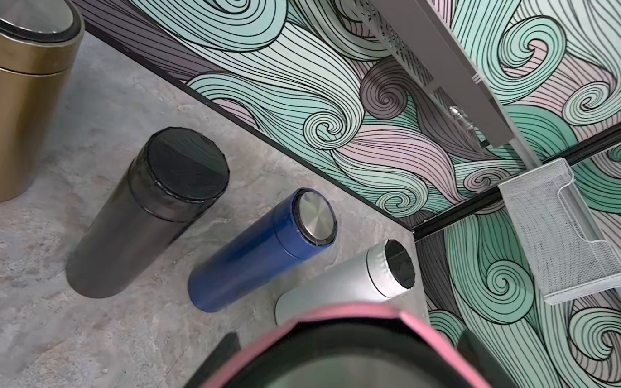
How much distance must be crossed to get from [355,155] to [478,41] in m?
0.355

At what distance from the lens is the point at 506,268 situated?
732 mm

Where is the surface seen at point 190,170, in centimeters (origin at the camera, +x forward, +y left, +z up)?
(24.2, 8.8, 1.8)

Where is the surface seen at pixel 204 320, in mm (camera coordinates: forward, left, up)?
(432, 134, -153)

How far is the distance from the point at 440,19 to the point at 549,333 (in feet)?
2.160

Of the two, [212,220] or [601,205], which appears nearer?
[212,220]

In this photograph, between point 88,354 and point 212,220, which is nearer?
point 88,354

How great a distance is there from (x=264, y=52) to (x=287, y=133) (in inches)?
7.28

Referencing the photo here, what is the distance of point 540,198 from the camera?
64.2 centimetres

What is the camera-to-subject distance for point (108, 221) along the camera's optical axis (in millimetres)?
276

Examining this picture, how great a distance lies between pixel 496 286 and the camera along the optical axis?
2.425 feet

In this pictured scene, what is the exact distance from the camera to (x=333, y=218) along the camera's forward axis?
1.085 feet

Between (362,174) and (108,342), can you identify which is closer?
(108,342)

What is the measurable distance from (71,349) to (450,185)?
816mm

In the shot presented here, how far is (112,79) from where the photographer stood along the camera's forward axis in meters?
0.495

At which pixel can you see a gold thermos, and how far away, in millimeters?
[0,81], 231 millimeters

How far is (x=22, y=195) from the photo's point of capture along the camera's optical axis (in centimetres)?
37.0

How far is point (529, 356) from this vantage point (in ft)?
2.103
